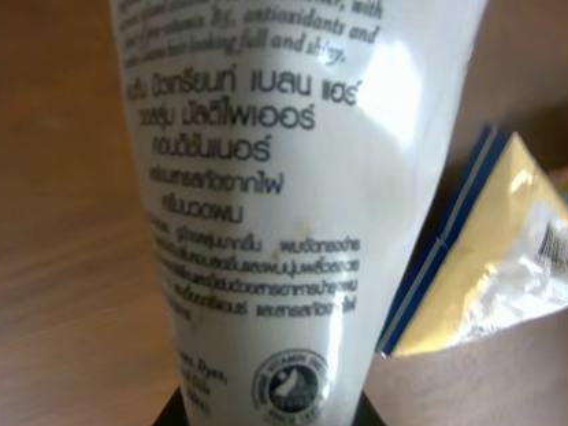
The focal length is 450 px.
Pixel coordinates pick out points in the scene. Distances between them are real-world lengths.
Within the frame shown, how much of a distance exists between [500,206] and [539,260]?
0.032 meters

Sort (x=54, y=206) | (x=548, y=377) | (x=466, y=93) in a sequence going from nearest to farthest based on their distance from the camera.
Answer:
(x=54, y=206) < (x=466, y=93) < (x=548, y=377)

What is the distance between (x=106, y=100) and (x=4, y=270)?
0.086 meters

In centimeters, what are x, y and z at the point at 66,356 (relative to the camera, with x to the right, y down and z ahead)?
(-10.3, 6.8, 20.8)

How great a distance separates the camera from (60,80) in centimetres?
17.6

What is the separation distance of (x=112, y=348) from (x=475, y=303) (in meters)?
0.176

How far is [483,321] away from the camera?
219mm

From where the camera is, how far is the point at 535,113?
0.249 metres

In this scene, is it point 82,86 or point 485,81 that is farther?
point 485,81

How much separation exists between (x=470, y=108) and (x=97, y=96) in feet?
0.605

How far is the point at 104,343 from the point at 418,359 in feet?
0.593

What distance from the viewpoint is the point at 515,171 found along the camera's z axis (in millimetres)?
204

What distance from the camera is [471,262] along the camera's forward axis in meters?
0.213

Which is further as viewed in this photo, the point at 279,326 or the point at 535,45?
the point at 535,45

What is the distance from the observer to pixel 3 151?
0.177m

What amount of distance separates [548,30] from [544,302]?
14.3cm

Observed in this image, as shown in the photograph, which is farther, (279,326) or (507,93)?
(507,93)

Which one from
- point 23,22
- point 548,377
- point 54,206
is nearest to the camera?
point 23,22

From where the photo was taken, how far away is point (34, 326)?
0.200 meters

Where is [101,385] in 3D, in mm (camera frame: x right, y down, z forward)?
(-90, 85, 217)

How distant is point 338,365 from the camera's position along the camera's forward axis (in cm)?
6.0

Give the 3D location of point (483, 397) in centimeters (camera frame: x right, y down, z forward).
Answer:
(13.3, 12.3, 30.1)

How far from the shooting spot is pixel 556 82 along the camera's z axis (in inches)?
9.76
